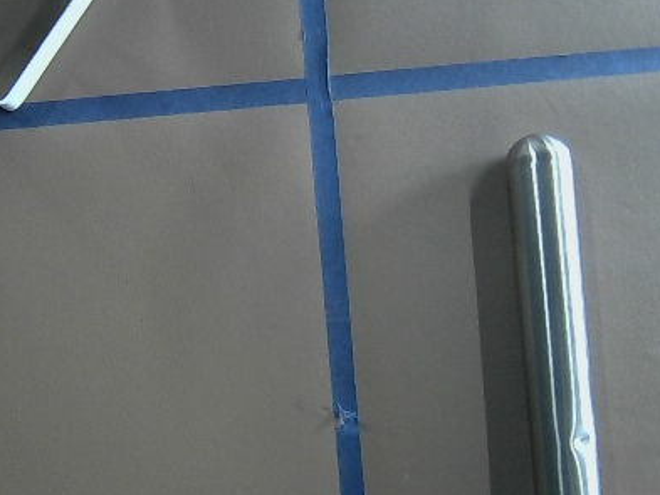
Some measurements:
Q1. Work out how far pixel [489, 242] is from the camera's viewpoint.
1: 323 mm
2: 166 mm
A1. 1

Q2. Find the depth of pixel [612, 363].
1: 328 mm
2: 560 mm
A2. 1

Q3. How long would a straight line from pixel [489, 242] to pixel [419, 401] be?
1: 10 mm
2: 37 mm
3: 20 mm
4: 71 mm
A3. 4

